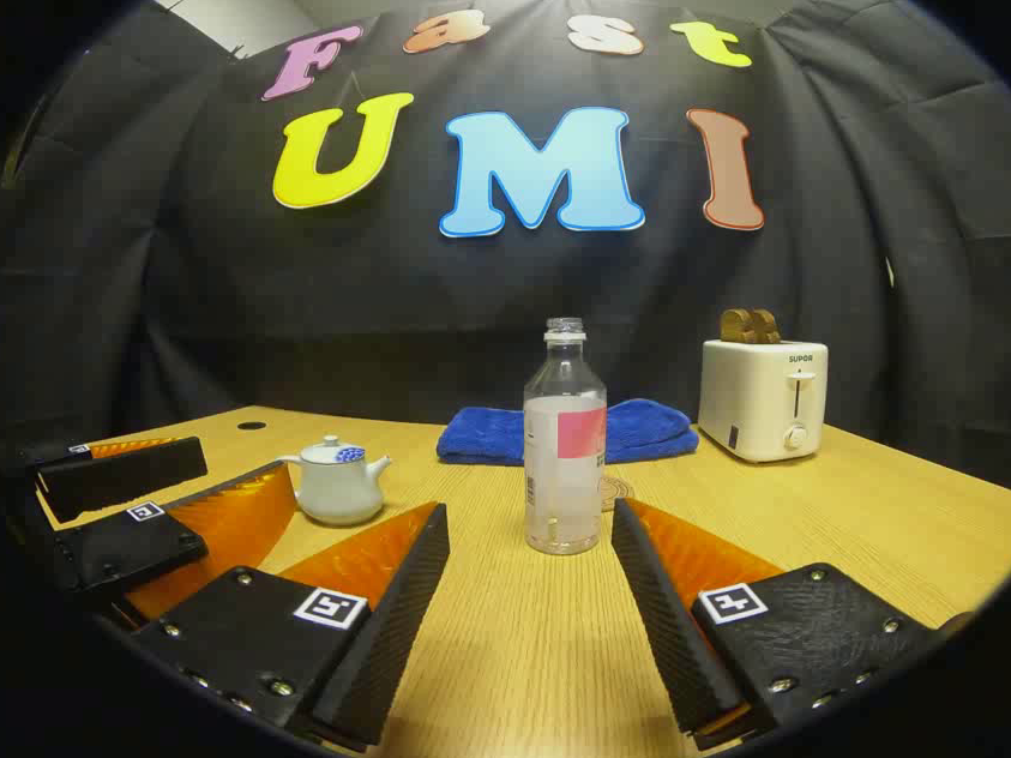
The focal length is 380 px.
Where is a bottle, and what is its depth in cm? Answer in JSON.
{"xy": [564, 391], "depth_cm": 23.9}
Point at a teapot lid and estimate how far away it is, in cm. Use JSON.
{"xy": [329, 451], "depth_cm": 28.2}
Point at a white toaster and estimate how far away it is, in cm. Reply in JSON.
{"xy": [760, 379], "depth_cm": 37.9}
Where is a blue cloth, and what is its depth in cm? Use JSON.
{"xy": [649, 431], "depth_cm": 47.6}
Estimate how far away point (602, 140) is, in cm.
61.6
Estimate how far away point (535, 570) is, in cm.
23.0
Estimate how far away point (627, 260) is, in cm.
61.8
